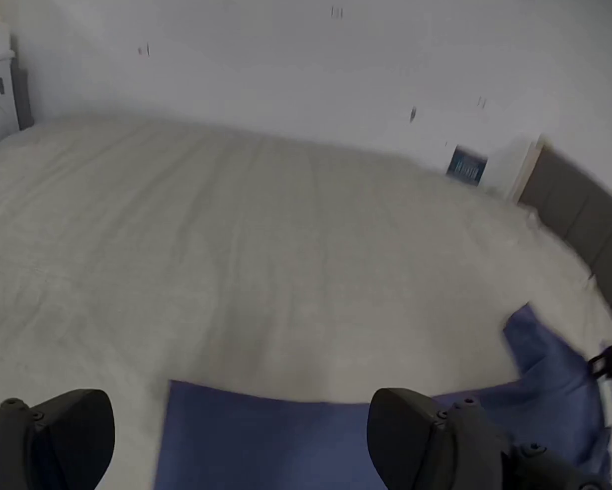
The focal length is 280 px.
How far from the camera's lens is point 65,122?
26.79 inches

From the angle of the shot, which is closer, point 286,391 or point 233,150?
point 286,391

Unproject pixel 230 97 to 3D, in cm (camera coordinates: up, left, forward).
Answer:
(51.3, 23.4, 86.3)

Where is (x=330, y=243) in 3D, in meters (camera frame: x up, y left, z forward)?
(0.002, -0.038, 0.428)

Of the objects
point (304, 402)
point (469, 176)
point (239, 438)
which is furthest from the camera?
point (469, 176)

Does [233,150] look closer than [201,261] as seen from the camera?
No

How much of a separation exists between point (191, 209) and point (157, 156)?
257mm

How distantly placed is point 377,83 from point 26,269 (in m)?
1.05

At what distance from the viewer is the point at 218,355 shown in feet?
0.79

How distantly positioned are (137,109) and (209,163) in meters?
0.59

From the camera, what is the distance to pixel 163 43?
0.72 metres

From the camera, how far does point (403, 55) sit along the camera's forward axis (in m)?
0.80

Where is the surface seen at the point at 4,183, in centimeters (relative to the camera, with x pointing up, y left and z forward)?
(14.7, 61.6, 34.1)

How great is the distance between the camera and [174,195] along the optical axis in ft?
1.41

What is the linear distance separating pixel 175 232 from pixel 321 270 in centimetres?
20.6

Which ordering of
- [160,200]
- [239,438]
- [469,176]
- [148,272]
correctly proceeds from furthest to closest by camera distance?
[469,176], [160,200], [148,272], [239,438]

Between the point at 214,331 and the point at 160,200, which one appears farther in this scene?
the point at 160,200

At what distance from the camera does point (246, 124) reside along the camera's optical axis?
0.92 metres

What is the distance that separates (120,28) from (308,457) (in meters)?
1.23

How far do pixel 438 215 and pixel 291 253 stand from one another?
0.43 metres

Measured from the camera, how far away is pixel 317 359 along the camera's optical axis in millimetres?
268

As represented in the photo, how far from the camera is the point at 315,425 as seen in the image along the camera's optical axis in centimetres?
21.3

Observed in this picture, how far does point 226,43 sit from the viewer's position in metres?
0.75
